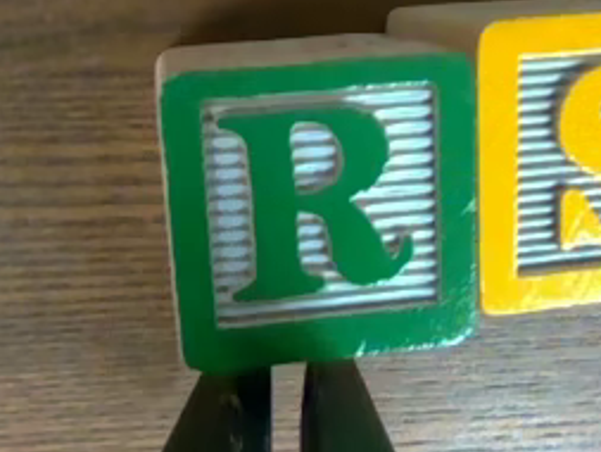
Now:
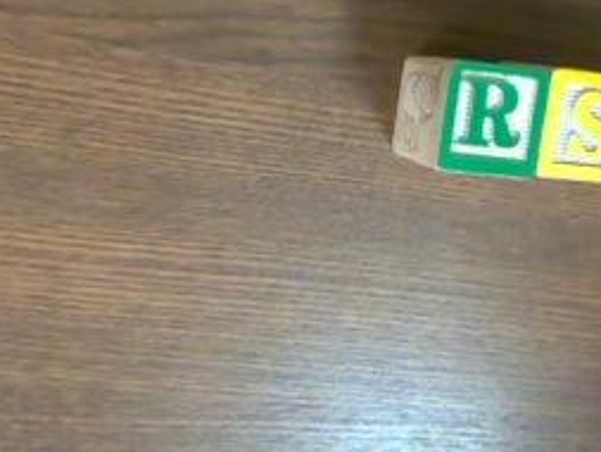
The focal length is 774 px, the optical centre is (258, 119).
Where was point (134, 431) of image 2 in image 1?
out of view
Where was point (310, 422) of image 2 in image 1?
out of view
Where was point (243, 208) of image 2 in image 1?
out of view
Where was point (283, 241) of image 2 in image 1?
[26, 440]
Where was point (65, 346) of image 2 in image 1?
out of view
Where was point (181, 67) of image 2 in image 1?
out of view
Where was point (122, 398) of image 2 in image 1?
out of view
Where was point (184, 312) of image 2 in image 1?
out of view
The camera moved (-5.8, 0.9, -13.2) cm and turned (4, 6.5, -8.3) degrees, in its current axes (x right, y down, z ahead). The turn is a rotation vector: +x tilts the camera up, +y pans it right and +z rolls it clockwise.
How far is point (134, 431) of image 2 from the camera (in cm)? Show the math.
In image 1: out of view, so can't triangulate
Depth ~ 22.9 cm
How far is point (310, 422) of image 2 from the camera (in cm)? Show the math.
In image 1: out of view, so can't triangulate
Depth ~ 24.0 cm
